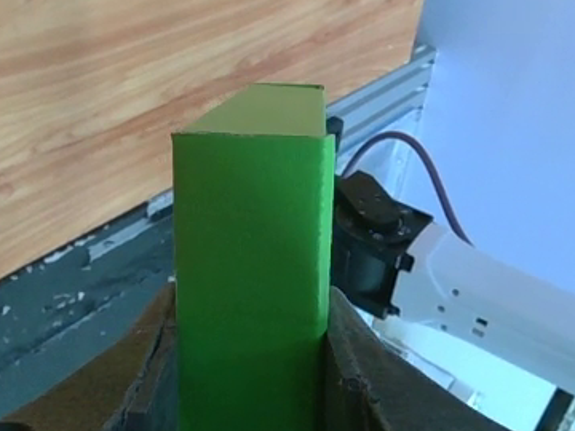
Input: Length of the straight line joining the surface at <34, 157> and the surface at <425, 11>?
Output: Around 545 mm.
Input: Length of the straight line joining the surface at <516, 195> and the surface at <468, 224>?
Output: Around 75 mm.
Input: Length of the straight line joining the surface at <104, 318> and the surface at <91, 155>?
Output: Around 134 mm.
Input: Find the depth of the surface at <91, 155>.
Output: Around 411 mm.
Input: Can you see whether the surface at <150, 112> or the surface at <425, 11> is farther from the camera?
Output: The surface at <425, 11>.
Input: From the camera's point of view, is the surface at <34, 157> or the surface at <104, 318> farther away?
Output: The surface at <104, 318>.
